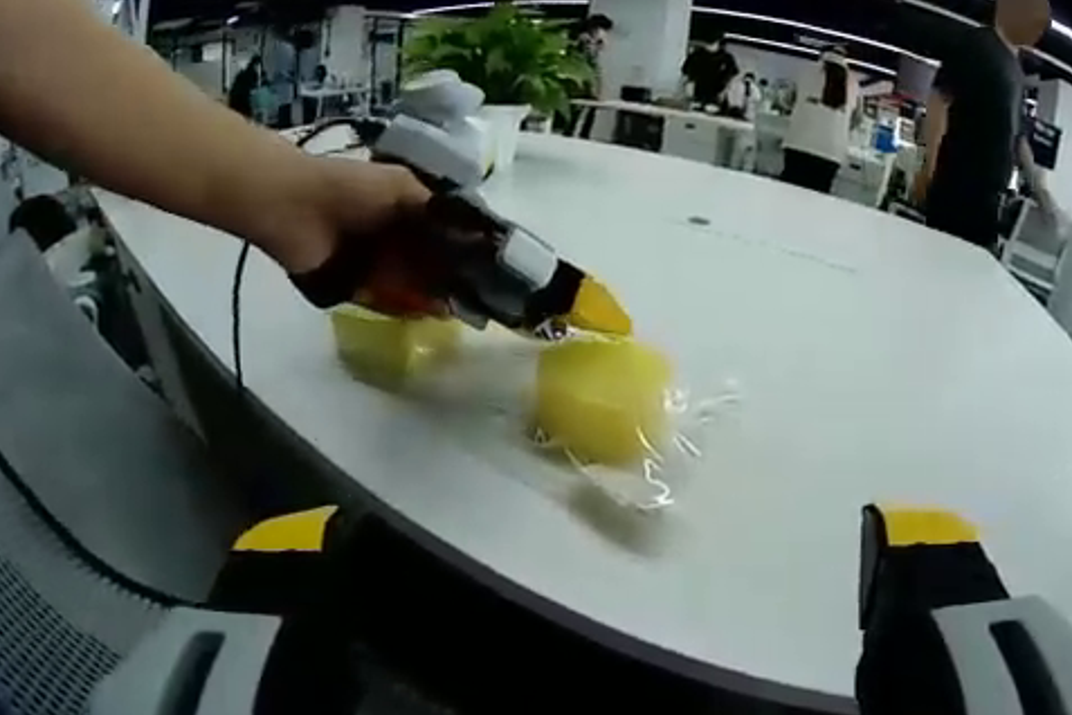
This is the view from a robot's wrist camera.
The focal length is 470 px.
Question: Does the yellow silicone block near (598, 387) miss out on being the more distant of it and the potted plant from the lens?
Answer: yes

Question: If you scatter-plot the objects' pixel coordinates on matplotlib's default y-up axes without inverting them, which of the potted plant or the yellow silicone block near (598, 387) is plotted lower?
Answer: the potted plant

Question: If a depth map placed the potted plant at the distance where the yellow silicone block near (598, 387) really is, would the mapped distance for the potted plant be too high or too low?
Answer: too low

